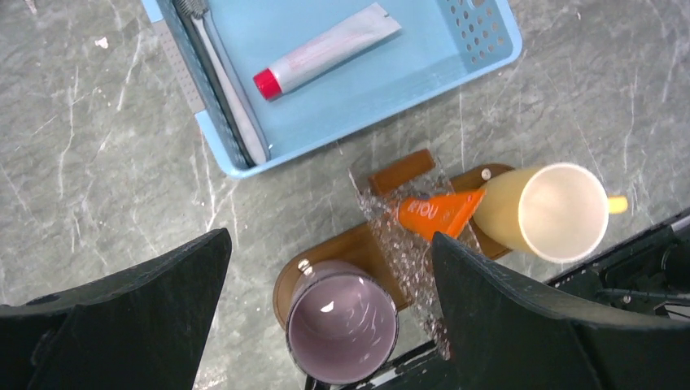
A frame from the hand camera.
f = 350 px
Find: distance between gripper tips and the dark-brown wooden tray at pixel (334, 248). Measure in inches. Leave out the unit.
8.4
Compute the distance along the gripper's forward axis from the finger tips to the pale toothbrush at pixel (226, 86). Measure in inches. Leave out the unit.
9.0
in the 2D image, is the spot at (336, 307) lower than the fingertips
Yes.
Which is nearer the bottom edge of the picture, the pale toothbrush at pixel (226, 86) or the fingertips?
The fingertips.
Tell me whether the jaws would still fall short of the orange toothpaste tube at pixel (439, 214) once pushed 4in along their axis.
No.
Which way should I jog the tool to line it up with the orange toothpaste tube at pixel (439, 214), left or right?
right
